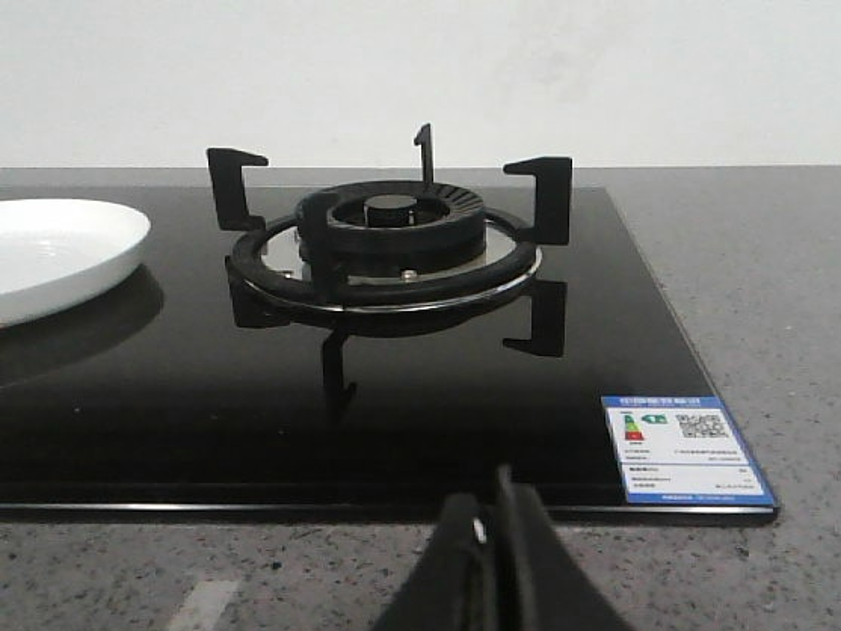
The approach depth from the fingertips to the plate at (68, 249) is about 33.8 cm.
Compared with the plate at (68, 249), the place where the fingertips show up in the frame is lower.
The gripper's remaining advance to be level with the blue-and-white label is 13.0 cm.
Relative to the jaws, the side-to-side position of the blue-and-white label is 6.7 cm right.
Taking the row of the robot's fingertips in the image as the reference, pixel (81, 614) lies below it.
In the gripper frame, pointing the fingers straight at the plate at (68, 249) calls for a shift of 24.9 cm left and 3.3 cm down.
